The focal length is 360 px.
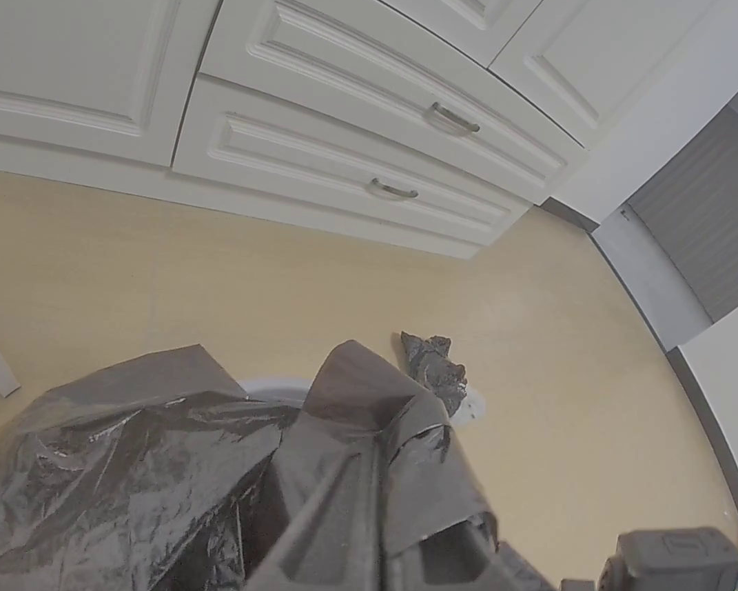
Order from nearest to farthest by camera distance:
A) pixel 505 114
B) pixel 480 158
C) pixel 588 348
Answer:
pixel 505 114
pixel 480 158
pixel 588 348

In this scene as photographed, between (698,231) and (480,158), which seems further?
(698,231)

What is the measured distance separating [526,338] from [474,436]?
0.41 metres

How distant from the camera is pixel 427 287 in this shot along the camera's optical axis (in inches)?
33.06

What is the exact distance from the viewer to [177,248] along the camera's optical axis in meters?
0.54

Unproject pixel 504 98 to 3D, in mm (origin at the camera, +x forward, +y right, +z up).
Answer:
(537, 234, 338)

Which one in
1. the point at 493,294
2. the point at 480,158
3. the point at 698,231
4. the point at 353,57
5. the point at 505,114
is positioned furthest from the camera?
the point at 698,231

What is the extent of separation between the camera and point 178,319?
1.582ft

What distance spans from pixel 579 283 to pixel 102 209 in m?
1.73

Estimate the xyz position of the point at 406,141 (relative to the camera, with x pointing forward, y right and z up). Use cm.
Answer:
(57.5, 6.3, 26.4)

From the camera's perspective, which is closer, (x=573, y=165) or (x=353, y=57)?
(x=353, y=57)

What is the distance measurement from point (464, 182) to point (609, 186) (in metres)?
1.74

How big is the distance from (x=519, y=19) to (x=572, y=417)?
926 millimetres

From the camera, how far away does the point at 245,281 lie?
0.58 metres

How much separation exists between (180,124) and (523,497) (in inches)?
34.74

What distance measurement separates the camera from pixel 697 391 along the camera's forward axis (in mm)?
1486

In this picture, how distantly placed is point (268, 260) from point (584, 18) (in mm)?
701

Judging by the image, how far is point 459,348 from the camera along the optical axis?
2.555 feet

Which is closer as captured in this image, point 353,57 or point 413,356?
point 353,57

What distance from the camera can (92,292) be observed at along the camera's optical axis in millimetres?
427

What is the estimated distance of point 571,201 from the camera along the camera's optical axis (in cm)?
186.5

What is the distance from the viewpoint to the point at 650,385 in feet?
4.29

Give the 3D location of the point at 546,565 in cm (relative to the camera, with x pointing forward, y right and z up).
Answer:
(54.6, 33.1, -52.3)
